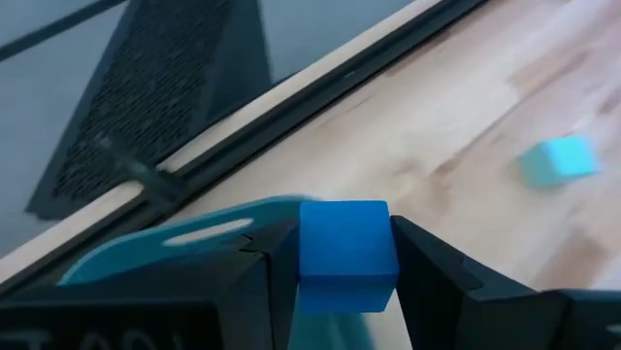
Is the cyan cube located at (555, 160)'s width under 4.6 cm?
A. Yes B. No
A
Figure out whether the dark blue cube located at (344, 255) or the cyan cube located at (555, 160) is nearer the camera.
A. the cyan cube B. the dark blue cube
B
